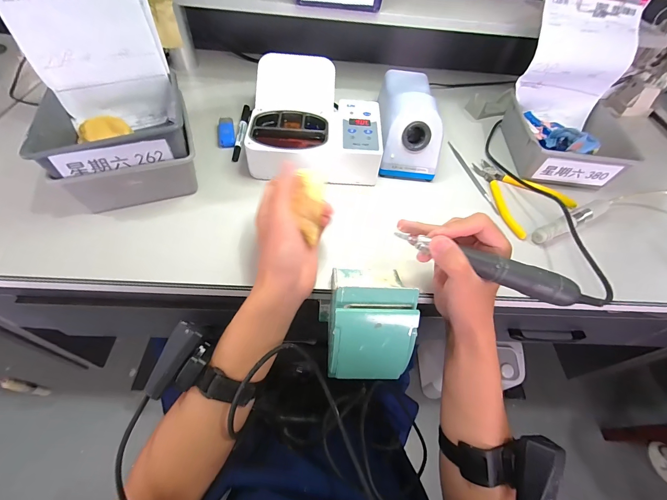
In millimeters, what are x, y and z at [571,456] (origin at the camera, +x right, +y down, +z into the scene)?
(802, 698, 1020)

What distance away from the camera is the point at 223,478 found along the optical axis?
0.31 meters

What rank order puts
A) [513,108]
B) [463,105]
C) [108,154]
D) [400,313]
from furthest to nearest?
1. [463,105]
2. [513,108]
3. [108,154]
4. [400,313]

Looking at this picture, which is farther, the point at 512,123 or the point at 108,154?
the point at 512,123

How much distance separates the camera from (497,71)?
71.0cm

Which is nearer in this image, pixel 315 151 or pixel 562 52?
pixel 315 151

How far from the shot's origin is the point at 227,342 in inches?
11.74

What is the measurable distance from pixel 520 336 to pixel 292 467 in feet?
1.32

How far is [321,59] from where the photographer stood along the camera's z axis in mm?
490

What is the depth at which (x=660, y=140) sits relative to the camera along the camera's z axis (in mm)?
614

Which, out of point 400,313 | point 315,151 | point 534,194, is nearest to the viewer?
point 400,313

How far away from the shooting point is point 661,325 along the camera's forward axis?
0.52 m

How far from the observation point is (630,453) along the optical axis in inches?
42.42

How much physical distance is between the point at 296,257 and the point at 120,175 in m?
0.24

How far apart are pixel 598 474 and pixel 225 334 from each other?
1.37m

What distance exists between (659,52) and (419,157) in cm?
56.2

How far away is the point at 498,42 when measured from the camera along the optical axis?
2.204ft

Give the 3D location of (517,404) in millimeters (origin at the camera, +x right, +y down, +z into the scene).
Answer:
(664, 560, 1095)

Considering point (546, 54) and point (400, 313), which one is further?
point (546, 54)

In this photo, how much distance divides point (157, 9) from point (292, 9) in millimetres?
220

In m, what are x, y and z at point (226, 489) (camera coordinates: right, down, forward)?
(-0.107, 0.238, 0.300)

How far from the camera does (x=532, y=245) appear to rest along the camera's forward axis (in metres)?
0.41

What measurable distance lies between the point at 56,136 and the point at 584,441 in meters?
1.60
